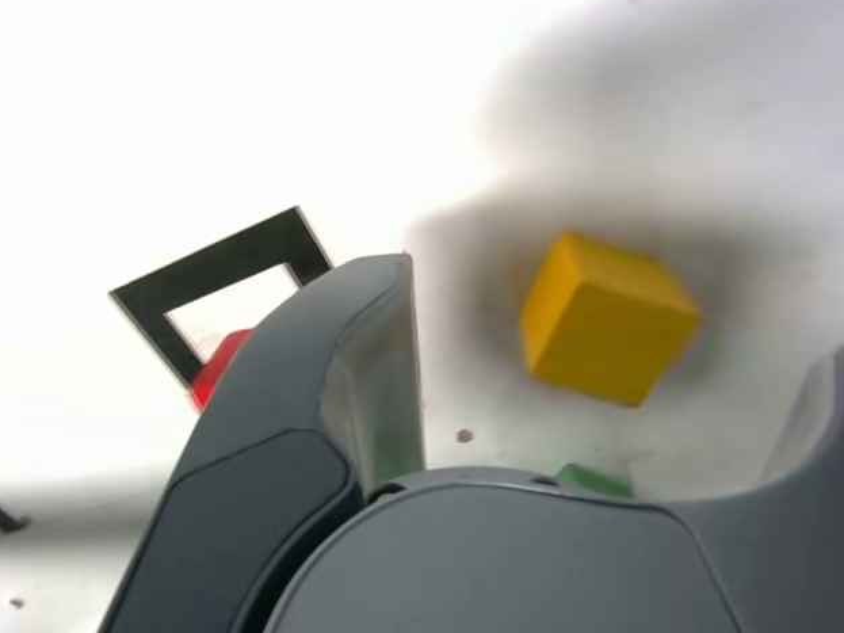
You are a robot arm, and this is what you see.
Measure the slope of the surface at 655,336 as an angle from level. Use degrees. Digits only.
2

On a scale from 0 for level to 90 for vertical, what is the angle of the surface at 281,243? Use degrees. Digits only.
1

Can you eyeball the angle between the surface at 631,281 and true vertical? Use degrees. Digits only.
1

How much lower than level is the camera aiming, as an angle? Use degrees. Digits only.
58

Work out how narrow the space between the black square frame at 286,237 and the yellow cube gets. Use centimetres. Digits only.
7.5

